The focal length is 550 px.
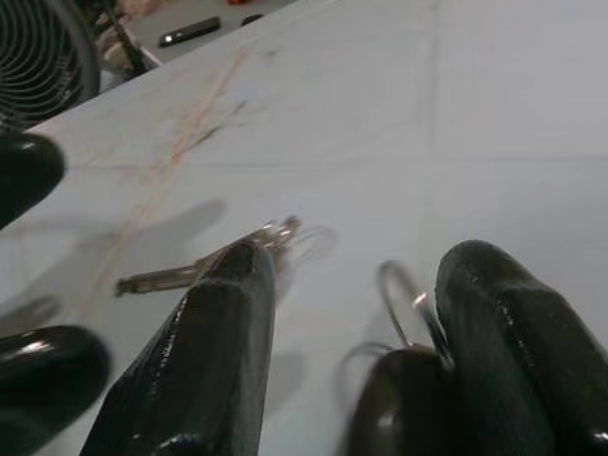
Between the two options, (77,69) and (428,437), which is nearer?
(428,437)

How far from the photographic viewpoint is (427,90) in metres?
0.224

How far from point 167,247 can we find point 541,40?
17.6cm

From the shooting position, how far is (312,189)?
197 millimetres

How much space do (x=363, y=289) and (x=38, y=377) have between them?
87mm

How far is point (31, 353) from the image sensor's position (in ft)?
0.297

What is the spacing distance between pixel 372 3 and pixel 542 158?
0.598 feet

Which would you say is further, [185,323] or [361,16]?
[361,16]

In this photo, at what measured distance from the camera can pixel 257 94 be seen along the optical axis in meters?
0.271

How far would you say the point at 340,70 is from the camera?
262 millimetres

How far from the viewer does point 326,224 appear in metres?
0.179

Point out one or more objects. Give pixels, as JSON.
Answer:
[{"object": "wire ring", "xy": [397, 321]}]

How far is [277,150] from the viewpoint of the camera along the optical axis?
0.740 feet

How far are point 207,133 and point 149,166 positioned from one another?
3.1 cm

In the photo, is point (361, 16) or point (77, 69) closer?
point (361, 16)

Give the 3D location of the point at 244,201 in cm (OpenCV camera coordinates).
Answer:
(-2.2, -1.0, 20.6)

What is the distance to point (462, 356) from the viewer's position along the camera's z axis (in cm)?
9.2

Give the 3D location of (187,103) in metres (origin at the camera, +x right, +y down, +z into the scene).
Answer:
(-0.062, -0.066, 0.289)
